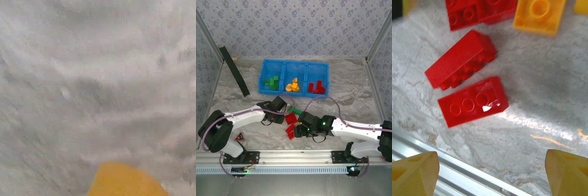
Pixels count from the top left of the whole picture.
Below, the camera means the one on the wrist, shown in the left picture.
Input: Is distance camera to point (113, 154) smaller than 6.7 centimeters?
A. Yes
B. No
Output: B
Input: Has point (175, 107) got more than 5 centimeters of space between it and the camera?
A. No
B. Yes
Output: B
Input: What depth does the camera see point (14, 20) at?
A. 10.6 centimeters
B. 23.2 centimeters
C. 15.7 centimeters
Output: A
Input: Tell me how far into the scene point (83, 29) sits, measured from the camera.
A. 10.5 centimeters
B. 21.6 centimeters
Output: A
